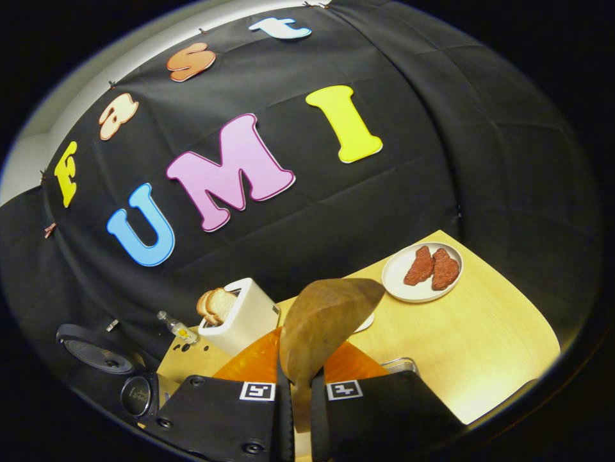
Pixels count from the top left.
**how much behind the surface at <258, 320> is the surface at <195, 206>**
about 157 mm

**Nearer to camera: the surface at <383, 142>, or the surface at <343, 303>?**
the surface at <343, 303>

**Let me know the depth of the surface at <237, 338>.**
about 405 mm

**Estimate the depth separation of the surface at <172, 244> relative to the surface at <251, 302>.**
about 165 mm

